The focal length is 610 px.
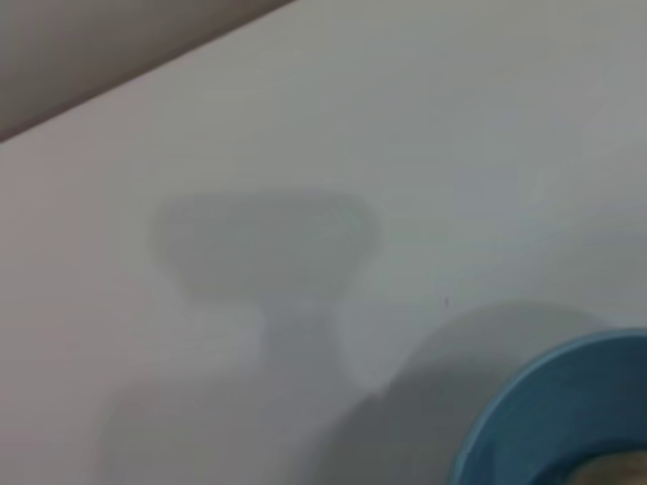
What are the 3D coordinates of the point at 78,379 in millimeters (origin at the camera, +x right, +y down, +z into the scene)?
(-101, 57, 264)

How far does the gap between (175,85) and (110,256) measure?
99mm

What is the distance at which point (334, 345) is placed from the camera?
0.272 meters

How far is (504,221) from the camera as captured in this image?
29.9 cm

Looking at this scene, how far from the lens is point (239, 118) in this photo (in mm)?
317

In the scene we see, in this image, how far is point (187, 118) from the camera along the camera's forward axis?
31.7 centimetres

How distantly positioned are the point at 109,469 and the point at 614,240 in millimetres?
247

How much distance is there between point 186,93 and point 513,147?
170 millimetres

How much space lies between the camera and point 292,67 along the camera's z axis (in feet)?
1.085

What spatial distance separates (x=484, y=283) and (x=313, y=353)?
8.6 cm

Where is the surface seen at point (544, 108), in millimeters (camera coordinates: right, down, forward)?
(119, -72, 325)

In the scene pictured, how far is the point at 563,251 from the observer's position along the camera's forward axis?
29.4 cm

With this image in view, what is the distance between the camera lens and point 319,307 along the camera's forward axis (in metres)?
0.280

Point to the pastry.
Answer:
[609,470]

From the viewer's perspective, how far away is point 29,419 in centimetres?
25.6
